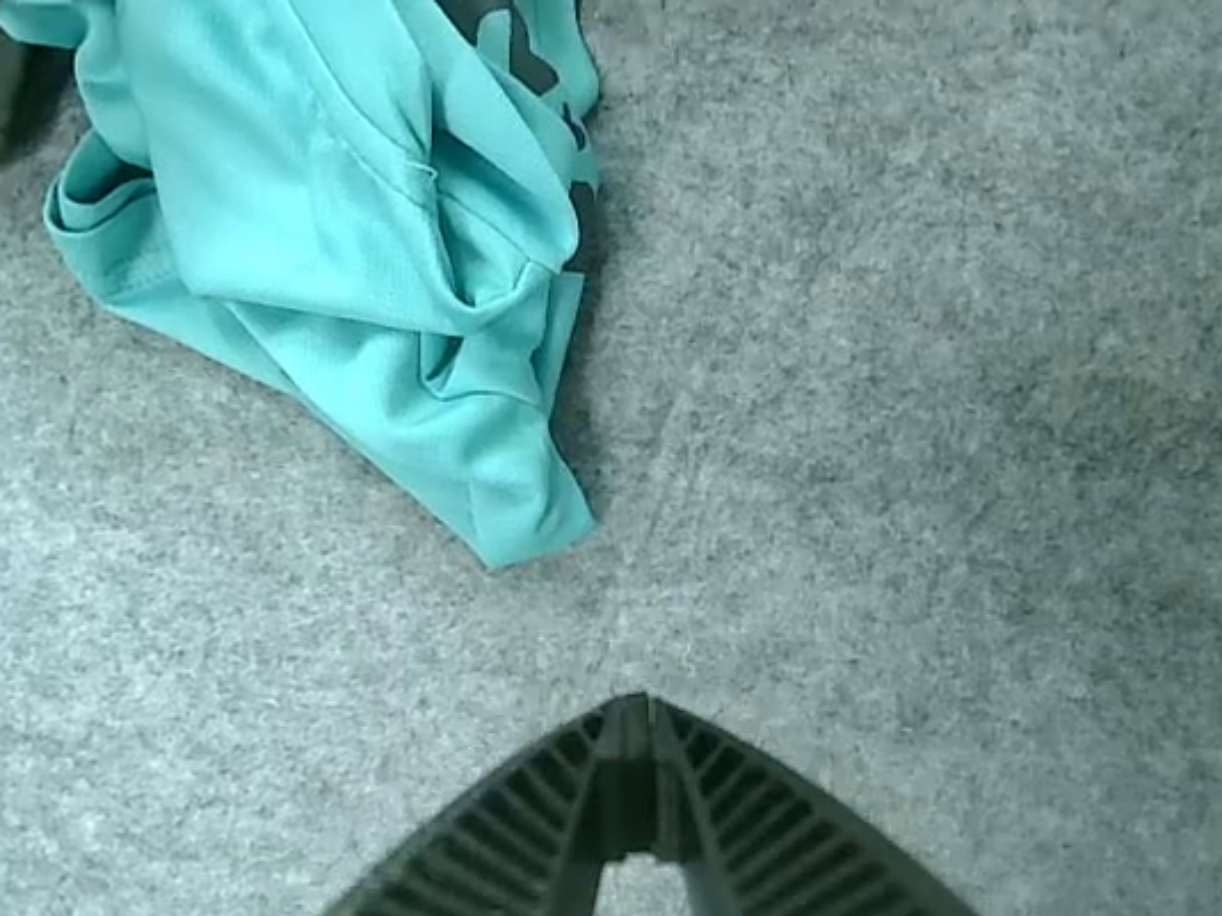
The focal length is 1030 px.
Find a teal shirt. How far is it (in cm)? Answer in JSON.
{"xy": [362, 254], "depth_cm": 21.8}
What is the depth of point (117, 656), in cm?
26.6
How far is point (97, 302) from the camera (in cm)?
26.0
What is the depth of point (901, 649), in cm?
25.9
